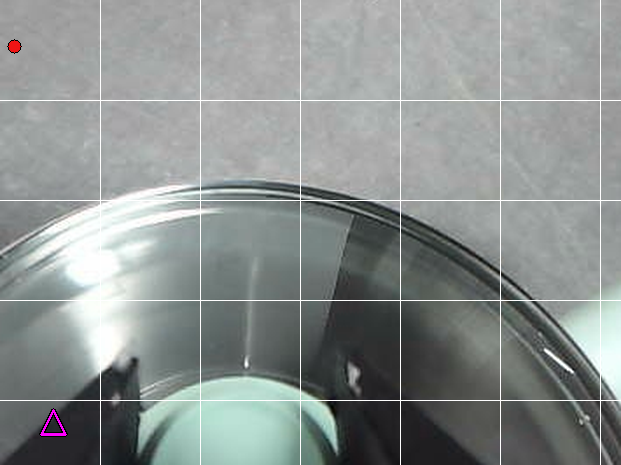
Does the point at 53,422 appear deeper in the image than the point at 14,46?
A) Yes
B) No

B

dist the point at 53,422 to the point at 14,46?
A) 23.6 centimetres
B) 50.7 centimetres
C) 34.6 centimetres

C

